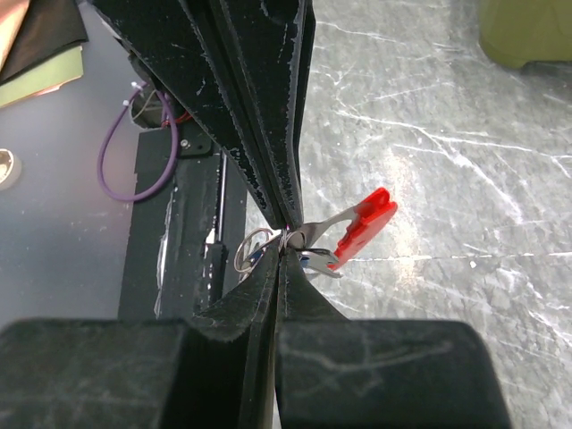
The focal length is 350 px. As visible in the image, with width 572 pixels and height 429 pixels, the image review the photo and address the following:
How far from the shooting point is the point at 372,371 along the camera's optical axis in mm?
31

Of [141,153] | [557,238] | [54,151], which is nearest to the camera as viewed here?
[557,238]

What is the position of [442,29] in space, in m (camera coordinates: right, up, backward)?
(0.205, 0.249, -0.474)

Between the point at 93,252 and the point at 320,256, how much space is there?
40.1 centimetres

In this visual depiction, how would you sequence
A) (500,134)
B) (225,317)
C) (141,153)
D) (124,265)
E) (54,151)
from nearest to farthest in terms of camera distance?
(225,317)
(500,134)
(124,265)
(141,153)
(54,151)

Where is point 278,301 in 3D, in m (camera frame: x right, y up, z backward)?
(-0.004, -0.023, -0.092)

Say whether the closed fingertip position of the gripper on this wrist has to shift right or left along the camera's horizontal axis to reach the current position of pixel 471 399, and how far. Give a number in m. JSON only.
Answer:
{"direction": "right", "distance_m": 0.020}

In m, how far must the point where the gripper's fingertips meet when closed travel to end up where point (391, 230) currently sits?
0.28

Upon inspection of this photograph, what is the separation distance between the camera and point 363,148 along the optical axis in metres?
0.44

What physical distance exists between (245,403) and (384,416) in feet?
0.14

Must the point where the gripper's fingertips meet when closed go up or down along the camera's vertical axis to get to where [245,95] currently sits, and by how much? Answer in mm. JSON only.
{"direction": "up", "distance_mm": 48}

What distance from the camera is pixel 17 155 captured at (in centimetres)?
54.0

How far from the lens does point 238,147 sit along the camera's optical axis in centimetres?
9.9

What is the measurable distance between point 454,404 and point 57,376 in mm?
35

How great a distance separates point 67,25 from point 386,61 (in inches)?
21.83

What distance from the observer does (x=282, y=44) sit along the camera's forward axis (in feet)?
0.26

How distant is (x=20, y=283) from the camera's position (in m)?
0.46

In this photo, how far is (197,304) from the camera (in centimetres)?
41.1

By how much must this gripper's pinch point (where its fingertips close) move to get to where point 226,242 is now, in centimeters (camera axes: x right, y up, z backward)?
(-7.6, -1.8, -28.6)

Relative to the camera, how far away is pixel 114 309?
42.6 centimetres

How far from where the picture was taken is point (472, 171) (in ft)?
1.32

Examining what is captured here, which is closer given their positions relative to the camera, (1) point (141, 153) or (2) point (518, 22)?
(2) point (518, 22)

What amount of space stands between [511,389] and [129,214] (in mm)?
476

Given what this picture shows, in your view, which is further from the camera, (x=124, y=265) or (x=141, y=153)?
(x=141, y=153)

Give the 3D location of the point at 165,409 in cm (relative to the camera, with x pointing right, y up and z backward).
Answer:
(-1.1, -1.7, -3.0)

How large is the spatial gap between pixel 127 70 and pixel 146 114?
106 mm

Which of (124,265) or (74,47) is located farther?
(74,47)
